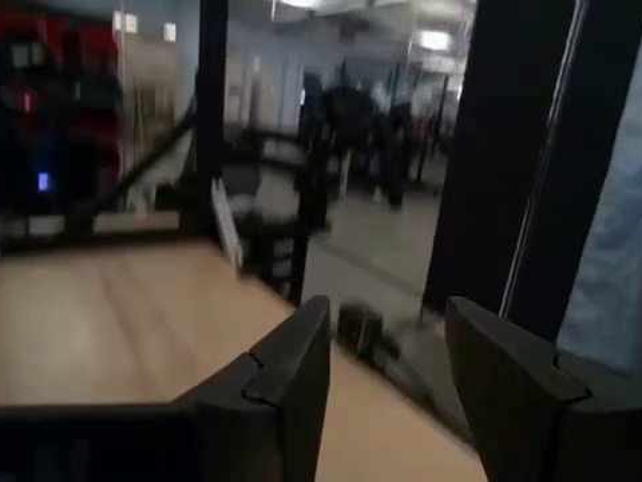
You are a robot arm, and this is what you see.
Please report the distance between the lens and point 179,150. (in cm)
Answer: 79.1cm or so.
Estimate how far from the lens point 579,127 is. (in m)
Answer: Around 1.837m.
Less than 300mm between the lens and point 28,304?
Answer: No.
